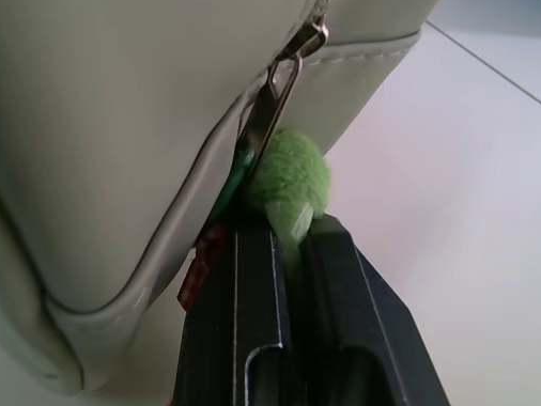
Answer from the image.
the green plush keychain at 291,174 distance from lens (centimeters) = 7.7
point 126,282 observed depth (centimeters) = 6.3
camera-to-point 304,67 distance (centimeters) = 7.5
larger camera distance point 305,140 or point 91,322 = point 305,140
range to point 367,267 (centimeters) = 6.9
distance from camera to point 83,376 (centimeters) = 7.5
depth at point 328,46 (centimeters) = 7.7
